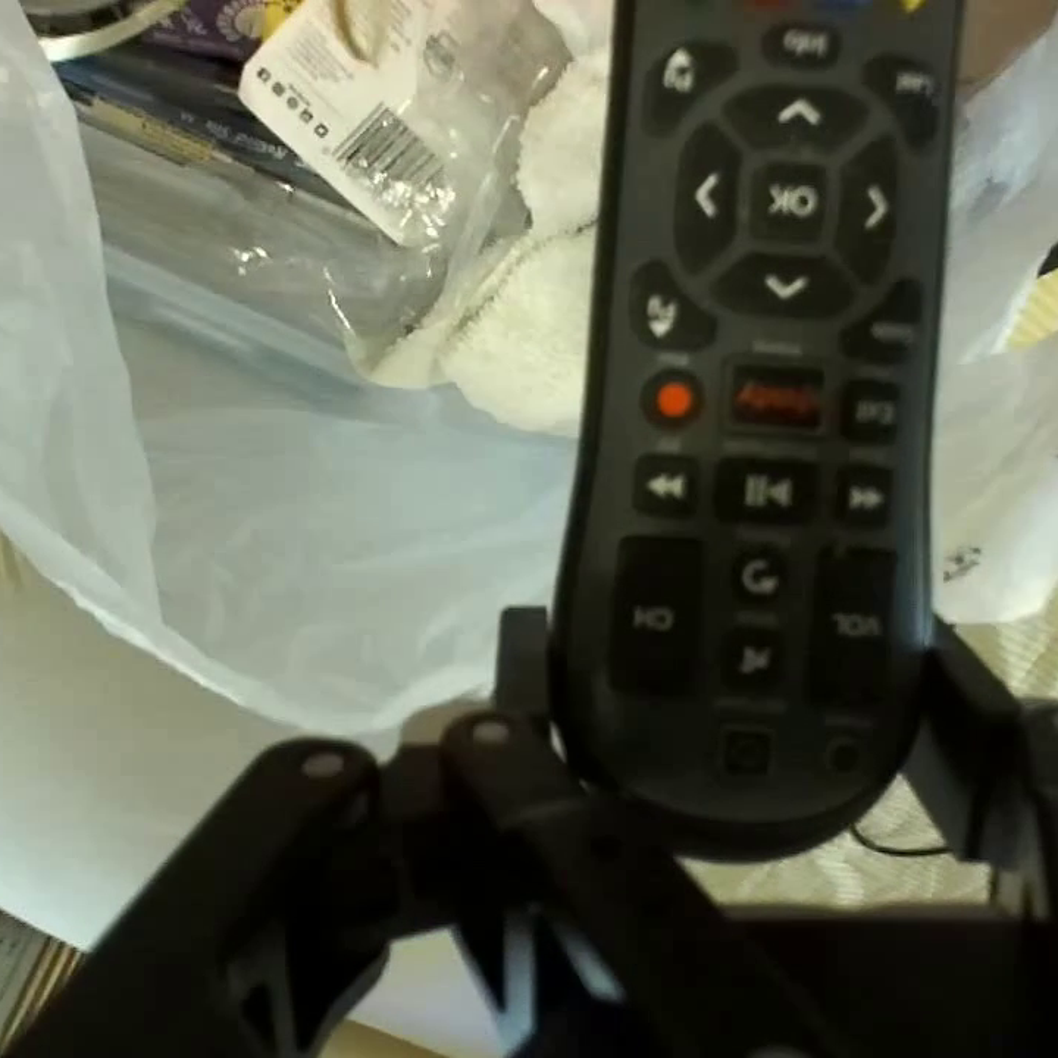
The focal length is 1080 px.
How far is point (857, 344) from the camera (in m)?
0.133
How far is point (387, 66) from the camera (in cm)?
26.9
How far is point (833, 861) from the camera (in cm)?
88.2
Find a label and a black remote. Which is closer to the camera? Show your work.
Label: at (393, 93), depth: about 27.3 cm
Black remote: at (745, 575), depth: about 13.4 cm
Depths: 13.4 < 27.3
Answer: black remote
